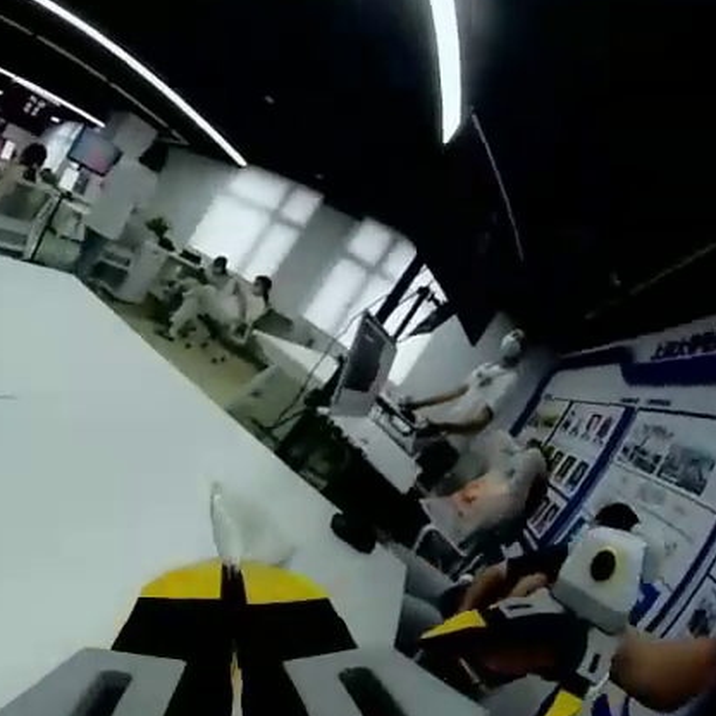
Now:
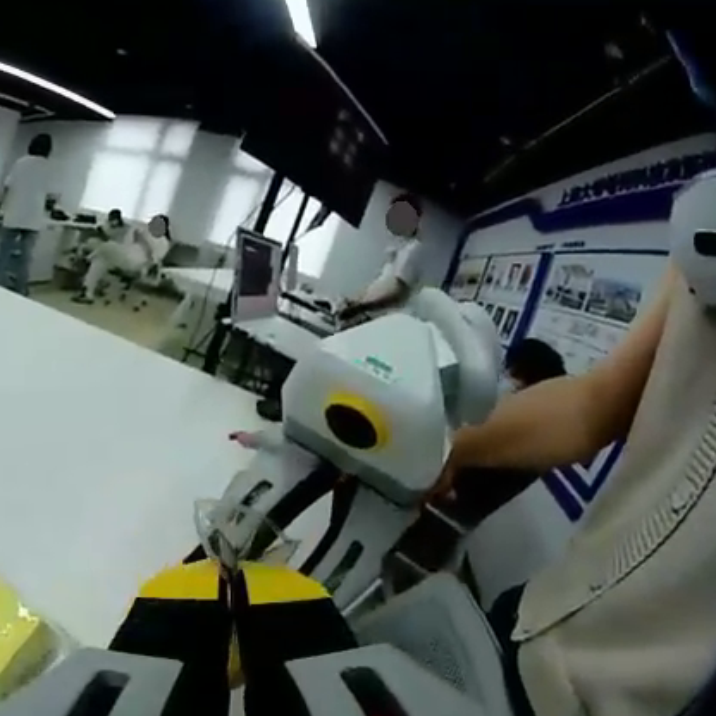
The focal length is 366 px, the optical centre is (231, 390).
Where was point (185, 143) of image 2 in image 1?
[305, 213]
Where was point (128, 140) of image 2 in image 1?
[252, 192]
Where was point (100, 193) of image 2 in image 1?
[212, 236]
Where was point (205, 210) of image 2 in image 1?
[308, 285]
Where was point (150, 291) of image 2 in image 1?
[232, 349]
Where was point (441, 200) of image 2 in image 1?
[536, 331]
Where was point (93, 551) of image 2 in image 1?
hidden
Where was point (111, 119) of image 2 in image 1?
[240, 166]
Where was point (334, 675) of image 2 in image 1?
on the gripper
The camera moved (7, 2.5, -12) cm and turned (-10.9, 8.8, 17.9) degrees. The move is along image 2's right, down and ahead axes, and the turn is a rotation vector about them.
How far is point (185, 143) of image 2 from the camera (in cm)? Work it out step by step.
Match in image 1: (305, 213)
Lens distortion: too large to triangulate
Depth: about 430.6 cm
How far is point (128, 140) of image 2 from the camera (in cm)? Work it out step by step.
Match in image 1: (252, 192)
Lens distortion: too large to triangulate
Depth: about 440.7 cm
